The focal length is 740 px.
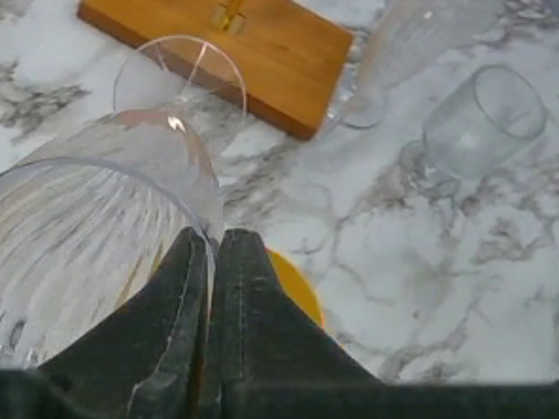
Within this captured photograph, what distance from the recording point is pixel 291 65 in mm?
610

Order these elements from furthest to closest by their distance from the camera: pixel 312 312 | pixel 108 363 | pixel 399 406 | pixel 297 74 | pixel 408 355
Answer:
1. pixel 297 74
2. pixel 408 355
3. pixel 312 312
4. pixel 108 363
5. pixel 399 406

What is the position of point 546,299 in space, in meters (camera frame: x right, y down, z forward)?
(0.228, 0.076, 0.647)

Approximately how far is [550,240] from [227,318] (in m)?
0.64

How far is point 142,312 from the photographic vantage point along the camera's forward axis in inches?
3.91

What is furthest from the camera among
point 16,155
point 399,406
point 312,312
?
point 16,155

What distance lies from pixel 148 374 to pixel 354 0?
67.8cm

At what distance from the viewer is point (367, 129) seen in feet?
2.12

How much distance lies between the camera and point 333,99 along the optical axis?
2.109ft

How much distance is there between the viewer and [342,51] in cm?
64.2

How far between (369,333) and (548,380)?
0.16 m

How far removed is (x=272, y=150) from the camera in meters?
0.59

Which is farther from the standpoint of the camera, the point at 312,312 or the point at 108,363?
the point at 312,312

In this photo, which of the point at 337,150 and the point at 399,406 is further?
the point at 337,150

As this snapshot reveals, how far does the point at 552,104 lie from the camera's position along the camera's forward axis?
2.520 feet

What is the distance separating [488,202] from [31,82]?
402 millimetres

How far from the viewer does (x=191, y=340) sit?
9.1 centimetres

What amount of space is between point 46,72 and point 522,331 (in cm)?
43.1

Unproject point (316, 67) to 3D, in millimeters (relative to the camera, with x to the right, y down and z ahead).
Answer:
(31, -121, 621)

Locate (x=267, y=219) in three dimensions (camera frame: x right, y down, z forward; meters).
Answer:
(-0.010, 0.007, 0.565)

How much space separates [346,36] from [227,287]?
0.57 metres

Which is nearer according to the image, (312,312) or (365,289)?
(312,312)

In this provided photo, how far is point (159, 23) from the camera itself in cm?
57.4
